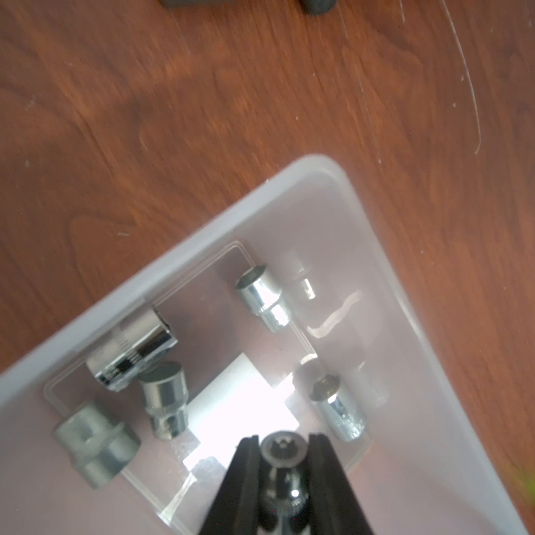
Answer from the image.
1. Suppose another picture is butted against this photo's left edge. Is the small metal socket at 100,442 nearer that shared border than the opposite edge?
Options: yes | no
yes
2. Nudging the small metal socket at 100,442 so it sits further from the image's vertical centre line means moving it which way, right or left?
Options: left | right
left
